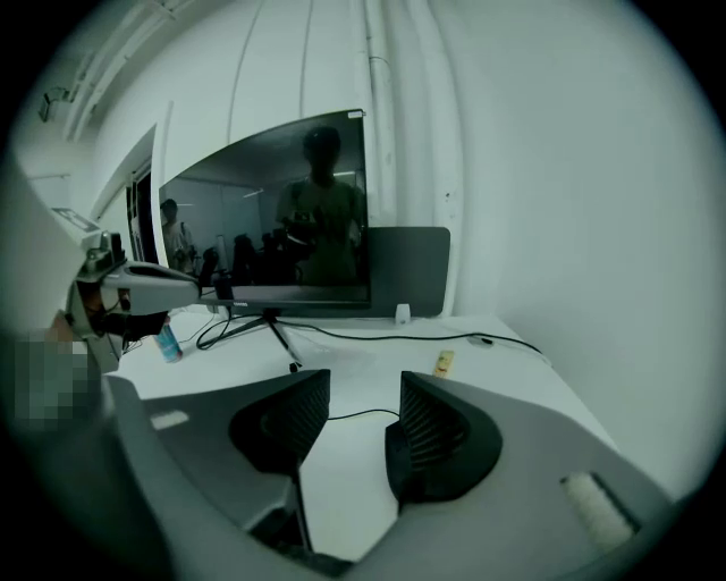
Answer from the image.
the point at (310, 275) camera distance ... 31.8 cm
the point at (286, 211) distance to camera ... 27.9 cm
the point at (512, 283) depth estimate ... 40.3 cm
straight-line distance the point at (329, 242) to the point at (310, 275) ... 7.4 cm
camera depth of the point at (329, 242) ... 29.3 cm
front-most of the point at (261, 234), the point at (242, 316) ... the point at (261, 234)
